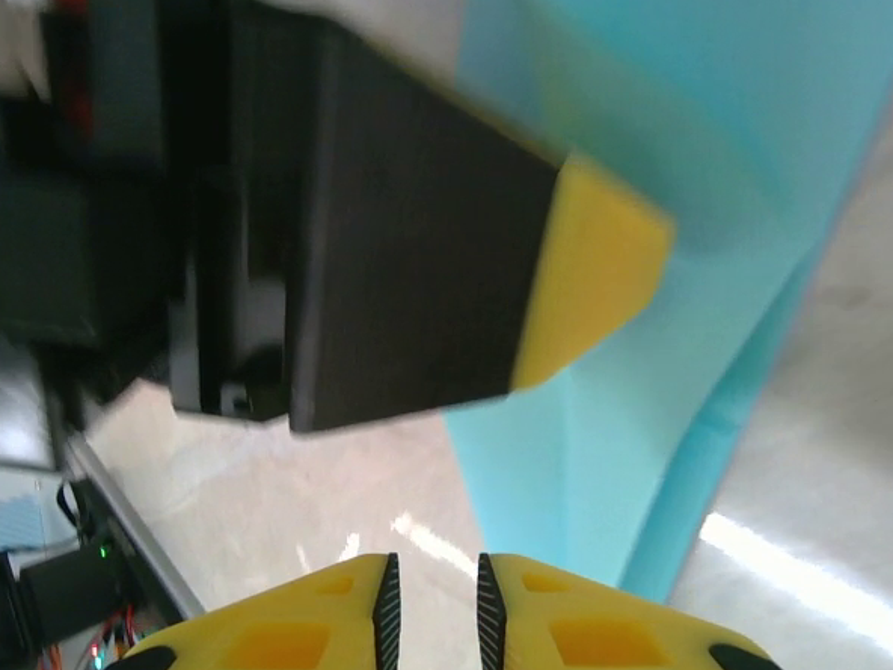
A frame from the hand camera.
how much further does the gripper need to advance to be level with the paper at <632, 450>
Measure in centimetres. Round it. 4 cm
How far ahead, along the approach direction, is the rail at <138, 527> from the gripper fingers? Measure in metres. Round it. 0.26 m
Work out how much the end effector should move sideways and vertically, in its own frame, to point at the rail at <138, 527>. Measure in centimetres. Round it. 21 cm to the left, 22 cm down
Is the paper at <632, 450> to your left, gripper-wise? no
